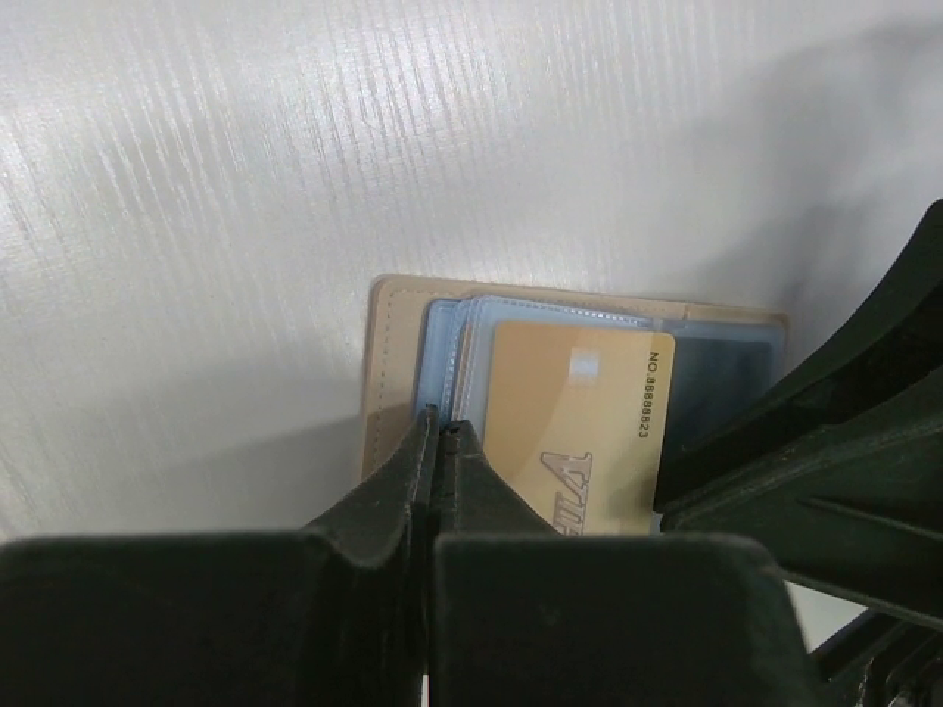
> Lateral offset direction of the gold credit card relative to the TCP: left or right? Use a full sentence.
Measured against the claw, the gold credit card lies right.
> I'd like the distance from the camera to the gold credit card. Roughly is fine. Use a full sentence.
The distance from the camera to the gold credit card is 0.16 m.
